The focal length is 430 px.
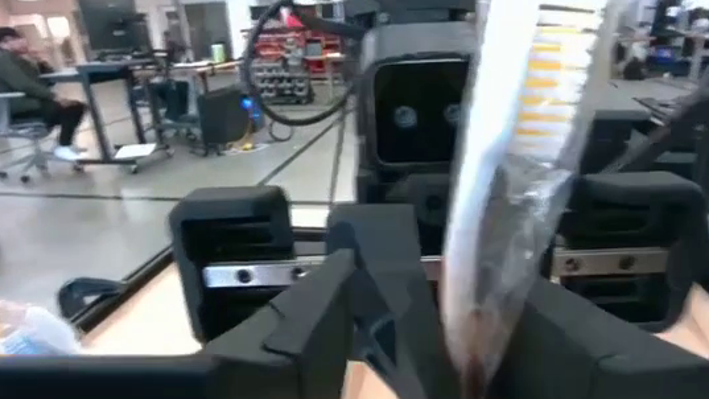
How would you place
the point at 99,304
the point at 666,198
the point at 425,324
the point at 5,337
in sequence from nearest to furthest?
the point at 425,324 → the point at 666,198 → the point at 5,337 → the point at 99,304

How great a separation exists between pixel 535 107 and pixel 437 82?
9.5 cm

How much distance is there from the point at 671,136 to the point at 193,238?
1.858 feet

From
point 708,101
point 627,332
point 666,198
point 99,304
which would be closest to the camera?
point 627,332

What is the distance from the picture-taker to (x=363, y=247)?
13.2 cm

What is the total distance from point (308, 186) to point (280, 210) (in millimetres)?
3124

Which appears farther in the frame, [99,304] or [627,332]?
[99,304]

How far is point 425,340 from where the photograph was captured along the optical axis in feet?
0.36

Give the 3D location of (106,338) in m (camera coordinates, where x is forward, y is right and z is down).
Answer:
(0.508, -0.285, 0.161)

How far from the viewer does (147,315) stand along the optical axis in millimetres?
547

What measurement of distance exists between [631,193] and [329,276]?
11.8 centimetres

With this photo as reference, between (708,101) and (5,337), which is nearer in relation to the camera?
(5,337)

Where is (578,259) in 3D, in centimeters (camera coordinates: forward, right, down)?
(15.0, 8.1, 2.2)

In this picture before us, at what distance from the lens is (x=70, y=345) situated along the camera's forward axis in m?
0.27

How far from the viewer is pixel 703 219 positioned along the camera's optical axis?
0.469 ft

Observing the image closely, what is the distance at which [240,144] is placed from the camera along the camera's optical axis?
4391 millimetres

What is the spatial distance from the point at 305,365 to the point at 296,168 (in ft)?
12.10

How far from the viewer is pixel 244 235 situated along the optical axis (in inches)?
6.29

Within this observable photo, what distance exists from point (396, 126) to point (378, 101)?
0.040 feet

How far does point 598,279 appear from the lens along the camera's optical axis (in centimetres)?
15.3

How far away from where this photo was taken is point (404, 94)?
16.0cm

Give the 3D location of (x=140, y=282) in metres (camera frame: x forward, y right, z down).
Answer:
(0.613, -0.298, 0.115)

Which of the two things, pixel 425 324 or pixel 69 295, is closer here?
pixel 425 324
